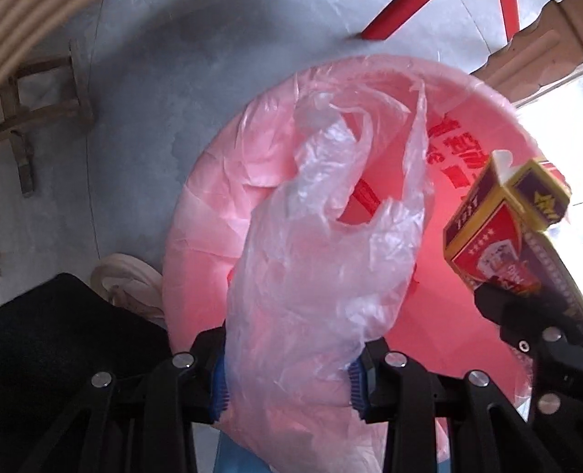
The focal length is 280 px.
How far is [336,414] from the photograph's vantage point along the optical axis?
0.07 m

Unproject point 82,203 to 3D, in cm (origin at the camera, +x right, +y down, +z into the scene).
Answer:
(-39.4, -6.3, 42.3)

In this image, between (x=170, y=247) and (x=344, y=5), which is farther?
(x=344, y=5)

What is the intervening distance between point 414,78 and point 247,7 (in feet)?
1.47

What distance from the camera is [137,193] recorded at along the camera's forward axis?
1.358 ft

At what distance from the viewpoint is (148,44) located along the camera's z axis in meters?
0.40

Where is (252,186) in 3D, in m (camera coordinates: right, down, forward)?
(-0.023, -0.030, 0.164)

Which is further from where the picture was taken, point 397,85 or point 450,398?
point 397,85

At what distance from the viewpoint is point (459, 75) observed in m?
0.11

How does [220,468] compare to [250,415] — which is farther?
[220,468]

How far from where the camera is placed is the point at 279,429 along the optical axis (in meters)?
0.07

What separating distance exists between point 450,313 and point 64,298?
38.5cm

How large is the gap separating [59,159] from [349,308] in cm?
63.0

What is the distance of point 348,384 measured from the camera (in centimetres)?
7.4

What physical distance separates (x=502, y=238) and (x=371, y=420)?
0.08 m

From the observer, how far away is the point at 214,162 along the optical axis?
0.412ft

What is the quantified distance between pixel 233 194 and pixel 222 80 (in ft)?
1.13

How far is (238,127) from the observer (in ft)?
0.40

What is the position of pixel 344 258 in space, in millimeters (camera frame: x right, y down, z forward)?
(15, 6, 78)

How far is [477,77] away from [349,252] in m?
0.38

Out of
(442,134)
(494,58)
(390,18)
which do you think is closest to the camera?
(442,134)

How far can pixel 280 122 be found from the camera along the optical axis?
0.441ft

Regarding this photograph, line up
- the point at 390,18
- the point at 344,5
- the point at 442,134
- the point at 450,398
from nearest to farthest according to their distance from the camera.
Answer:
the point at 450,398 → the point at 442,134 → the point at 390,18 → the point at 344,5
